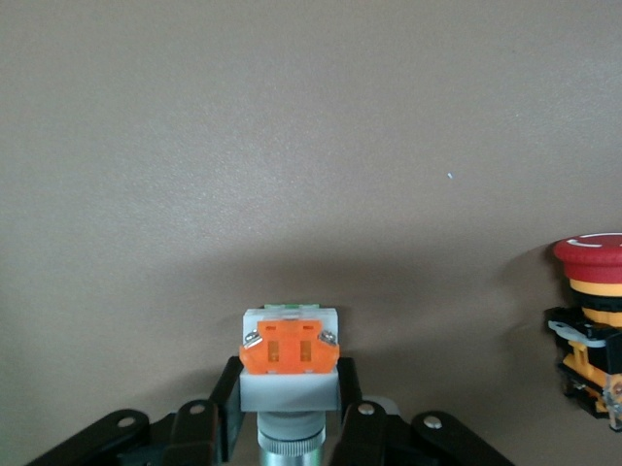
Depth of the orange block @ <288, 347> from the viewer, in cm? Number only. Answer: 14
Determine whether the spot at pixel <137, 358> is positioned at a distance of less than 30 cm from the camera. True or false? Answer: true
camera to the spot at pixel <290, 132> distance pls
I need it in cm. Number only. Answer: 16
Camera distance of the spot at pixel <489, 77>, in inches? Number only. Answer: 7
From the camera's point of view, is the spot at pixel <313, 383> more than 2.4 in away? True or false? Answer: true
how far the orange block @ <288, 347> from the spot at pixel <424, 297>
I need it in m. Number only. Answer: 0.07
